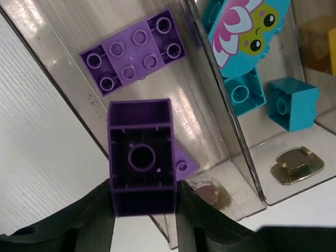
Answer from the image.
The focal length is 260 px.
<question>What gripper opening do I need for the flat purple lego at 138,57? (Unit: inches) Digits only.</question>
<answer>1.2</answer>
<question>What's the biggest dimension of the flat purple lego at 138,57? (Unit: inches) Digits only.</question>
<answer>2.4</answer>
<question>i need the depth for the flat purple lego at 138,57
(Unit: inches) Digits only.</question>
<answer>6.3</answer>
